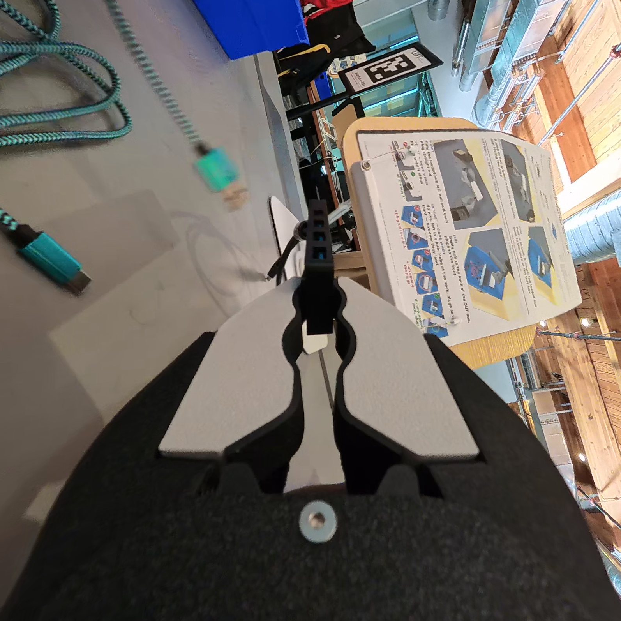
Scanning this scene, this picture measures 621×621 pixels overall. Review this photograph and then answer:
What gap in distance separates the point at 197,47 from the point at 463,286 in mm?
398

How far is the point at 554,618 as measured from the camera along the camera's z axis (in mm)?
40

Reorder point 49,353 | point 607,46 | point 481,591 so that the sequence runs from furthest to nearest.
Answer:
1. point 607,46
2. point 49,353
3. point 481,591

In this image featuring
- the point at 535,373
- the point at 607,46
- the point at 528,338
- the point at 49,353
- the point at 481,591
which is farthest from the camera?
the point at 535,373

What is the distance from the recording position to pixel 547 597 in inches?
1.64

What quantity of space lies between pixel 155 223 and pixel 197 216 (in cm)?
5.3

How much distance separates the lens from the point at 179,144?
23.6cm

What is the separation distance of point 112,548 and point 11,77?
173 millimetres

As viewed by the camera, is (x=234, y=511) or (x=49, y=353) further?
(x=49, y=353)

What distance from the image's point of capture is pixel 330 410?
1.566 ft

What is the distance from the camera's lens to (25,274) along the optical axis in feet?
0.38

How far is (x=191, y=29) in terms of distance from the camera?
12.04 inches

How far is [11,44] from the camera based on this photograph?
0.12 m

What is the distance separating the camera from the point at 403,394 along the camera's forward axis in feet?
0.25

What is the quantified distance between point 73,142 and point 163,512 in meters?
0.17

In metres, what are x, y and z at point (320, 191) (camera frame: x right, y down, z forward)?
(0.102, -1.022, 2.643)

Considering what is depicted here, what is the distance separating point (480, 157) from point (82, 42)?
1.493ft

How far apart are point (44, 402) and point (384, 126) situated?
43.4 cm

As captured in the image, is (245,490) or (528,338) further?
(528,338)

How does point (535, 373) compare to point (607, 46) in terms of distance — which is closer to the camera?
point (607, 46)

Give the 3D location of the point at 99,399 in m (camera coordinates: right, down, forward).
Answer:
(-0.085, 0.035, 0.131)

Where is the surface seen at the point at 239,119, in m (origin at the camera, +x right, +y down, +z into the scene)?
(-0.085, -0.236, 0.383)

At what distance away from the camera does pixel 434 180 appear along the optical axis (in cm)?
40.5
